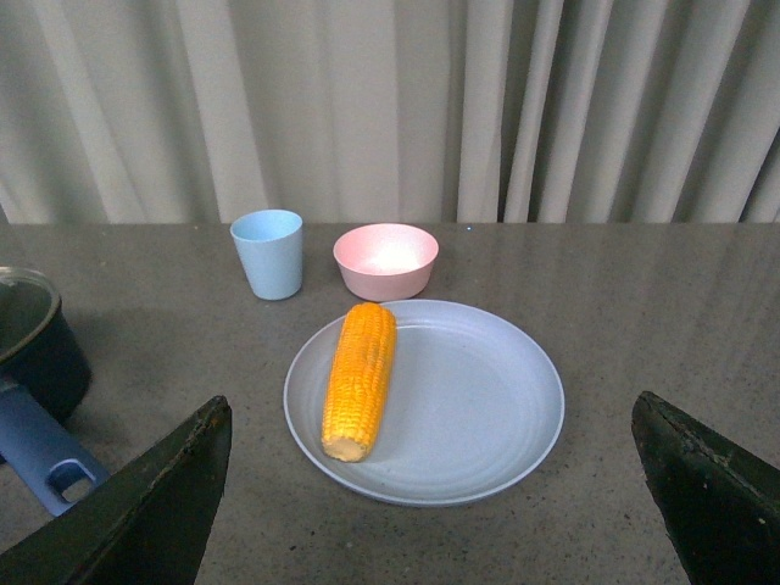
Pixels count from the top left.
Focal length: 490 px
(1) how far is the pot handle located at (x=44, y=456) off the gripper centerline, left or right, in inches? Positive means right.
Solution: -8
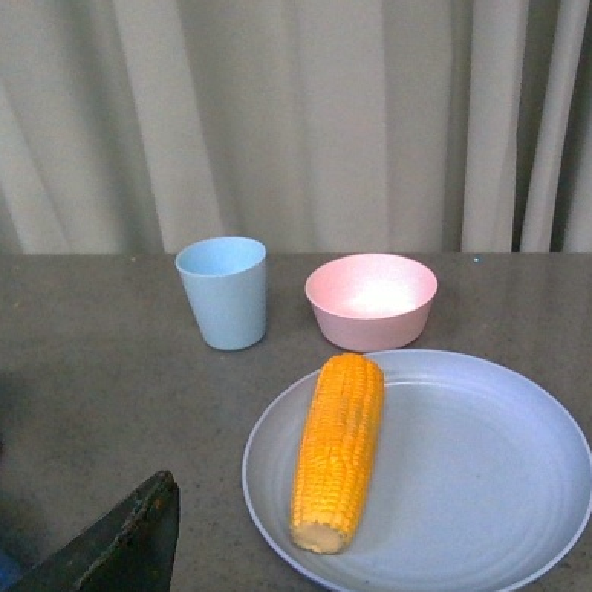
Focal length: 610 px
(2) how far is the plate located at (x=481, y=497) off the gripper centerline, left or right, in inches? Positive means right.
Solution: +2
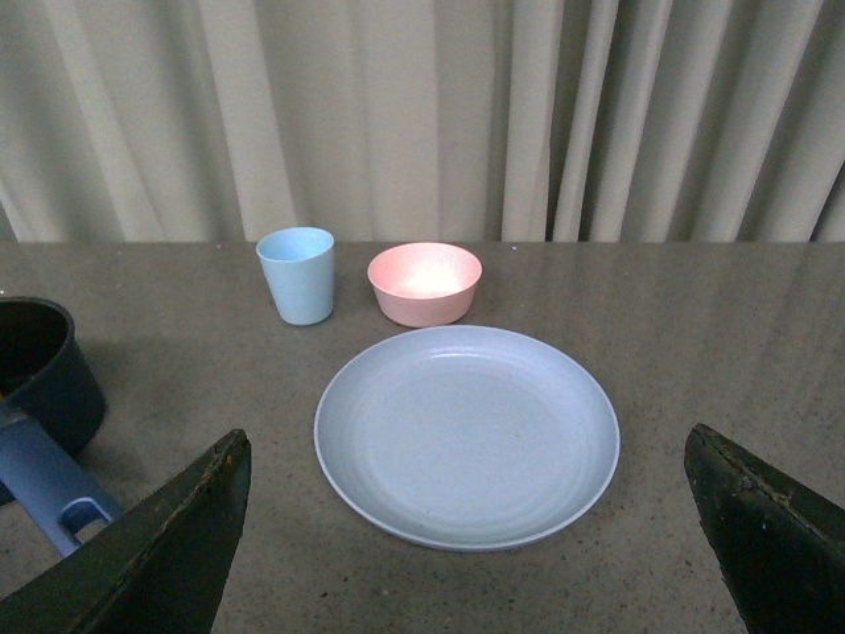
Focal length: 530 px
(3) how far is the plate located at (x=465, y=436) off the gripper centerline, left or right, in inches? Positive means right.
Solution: +1
